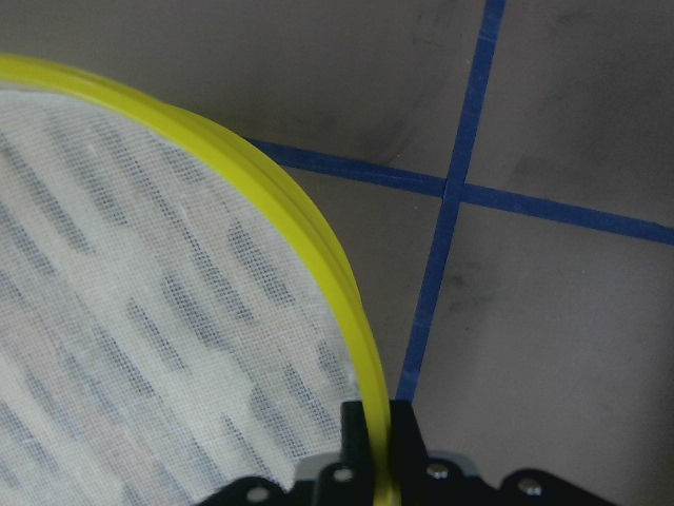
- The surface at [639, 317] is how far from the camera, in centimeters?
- Estimated at 26.9 centimeters.
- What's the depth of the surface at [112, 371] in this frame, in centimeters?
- 16.2 centimeters, roughly.
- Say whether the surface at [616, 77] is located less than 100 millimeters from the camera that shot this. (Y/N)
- N
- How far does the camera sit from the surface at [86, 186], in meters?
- That's 0.149 meters.
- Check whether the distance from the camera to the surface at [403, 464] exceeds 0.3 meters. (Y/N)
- N
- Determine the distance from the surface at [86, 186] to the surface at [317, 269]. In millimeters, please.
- Around 81 millimeters.
